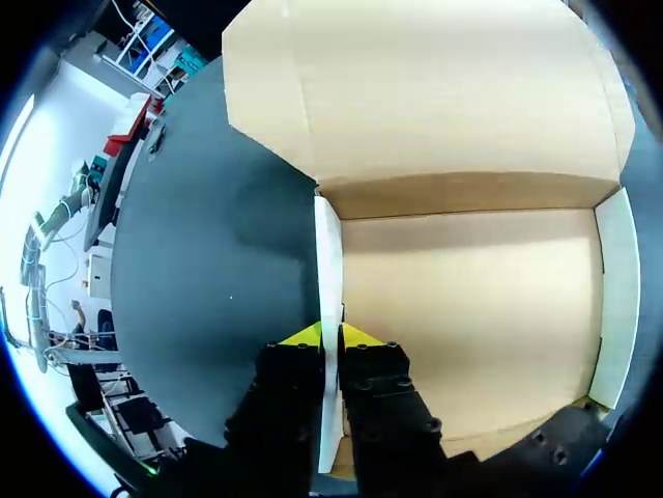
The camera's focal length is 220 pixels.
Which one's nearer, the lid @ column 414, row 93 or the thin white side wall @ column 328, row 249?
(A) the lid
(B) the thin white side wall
A
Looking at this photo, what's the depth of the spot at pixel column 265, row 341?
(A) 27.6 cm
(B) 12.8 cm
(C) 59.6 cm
B
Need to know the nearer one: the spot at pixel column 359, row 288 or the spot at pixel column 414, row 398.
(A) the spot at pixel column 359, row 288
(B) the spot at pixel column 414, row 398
B
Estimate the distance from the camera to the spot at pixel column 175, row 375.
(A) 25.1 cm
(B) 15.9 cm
B
